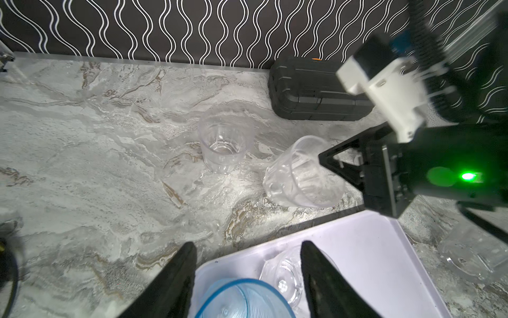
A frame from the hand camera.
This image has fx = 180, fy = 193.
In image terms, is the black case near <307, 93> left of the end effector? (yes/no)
no

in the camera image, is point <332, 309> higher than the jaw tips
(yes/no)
No.

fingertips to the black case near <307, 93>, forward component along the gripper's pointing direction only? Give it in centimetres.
Approximately 31.9 cm.

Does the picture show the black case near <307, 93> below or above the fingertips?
Above.

